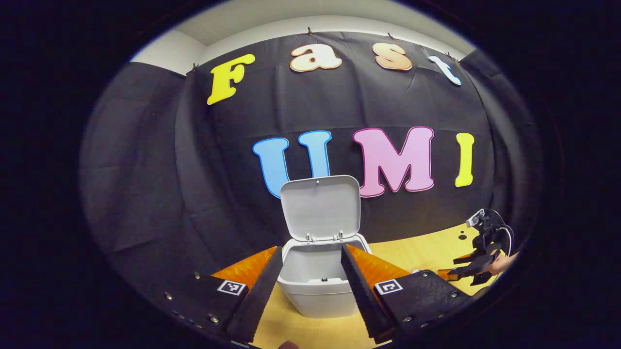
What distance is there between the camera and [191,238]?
22.07 inches

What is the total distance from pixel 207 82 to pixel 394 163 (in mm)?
1033

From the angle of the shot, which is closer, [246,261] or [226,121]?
[246,261]

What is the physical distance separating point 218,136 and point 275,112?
320 mm

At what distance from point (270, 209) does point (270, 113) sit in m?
0.485

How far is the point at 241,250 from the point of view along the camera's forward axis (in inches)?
30.07

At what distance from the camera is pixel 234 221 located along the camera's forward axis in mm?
740

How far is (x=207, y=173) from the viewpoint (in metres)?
0.654

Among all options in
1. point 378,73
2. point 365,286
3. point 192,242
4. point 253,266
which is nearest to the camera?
point 365,286

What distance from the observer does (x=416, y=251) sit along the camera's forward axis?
1.778 feet

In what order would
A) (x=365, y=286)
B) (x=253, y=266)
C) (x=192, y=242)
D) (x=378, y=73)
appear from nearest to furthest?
(x=365, y=286)
(x=253, y=266)
(x=378, y=73)
(x=192, y=242)

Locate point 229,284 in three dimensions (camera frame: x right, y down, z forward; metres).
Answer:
(-0.048, 0.072, 0.063)

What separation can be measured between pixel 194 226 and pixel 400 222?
3.333 ft

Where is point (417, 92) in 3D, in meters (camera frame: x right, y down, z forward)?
(0.469, -0.430, 0.459)

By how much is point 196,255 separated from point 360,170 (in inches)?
36.98

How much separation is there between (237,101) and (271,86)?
0.580 ft

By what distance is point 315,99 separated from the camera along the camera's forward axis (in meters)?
0.557

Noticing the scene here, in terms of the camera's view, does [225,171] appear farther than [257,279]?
Yes

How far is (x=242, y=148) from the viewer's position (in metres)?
0.636

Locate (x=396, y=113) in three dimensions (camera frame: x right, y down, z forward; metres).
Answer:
(0.349, -0.301, 0.510)

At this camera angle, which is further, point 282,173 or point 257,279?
point 282,173

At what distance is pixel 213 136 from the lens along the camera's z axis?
634mm

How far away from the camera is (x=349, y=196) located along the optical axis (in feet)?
1.199
